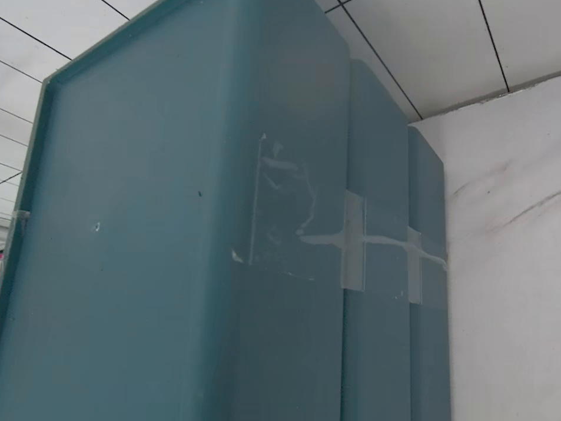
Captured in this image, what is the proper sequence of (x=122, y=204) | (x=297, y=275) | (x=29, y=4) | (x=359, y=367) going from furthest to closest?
1. (x=29, y=4)
2. (x=122, y=204)
3. (x=359, y=367)
4. (x=297, y=275)

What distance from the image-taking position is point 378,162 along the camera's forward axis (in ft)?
0.73

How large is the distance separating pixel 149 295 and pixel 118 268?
29 millimetres

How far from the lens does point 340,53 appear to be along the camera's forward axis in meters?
0.21

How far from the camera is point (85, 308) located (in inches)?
7.70

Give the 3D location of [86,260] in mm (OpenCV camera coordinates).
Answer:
(-89, 23, 207)

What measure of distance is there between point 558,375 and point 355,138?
0.660ft

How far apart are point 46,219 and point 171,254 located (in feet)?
0.40

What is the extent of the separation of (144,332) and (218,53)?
0.11 metres

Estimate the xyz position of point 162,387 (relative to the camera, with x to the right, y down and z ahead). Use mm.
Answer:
(-40, 58, 144)

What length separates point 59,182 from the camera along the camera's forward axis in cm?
25.1

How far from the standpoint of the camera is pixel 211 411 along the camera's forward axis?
0.12 metres

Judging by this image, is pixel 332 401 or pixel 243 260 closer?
pixel 243 260

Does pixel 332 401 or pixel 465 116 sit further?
pixel 465 116

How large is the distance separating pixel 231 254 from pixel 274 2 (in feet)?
0.34

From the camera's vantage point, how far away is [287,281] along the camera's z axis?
150 millimetres

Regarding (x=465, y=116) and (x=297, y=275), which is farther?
(x=465, y=116)

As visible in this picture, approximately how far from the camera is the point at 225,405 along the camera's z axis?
12.2 cm

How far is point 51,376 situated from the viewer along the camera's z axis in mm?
198

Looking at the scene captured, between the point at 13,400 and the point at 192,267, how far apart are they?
135 mm

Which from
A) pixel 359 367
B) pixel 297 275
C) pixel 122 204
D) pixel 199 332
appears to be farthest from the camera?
pixel 122 204

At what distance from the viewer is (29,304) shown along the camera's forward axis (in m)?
0.23

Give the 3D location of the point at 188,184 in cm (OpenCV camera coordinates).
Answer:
(-3.5, -0.9, 16.9)
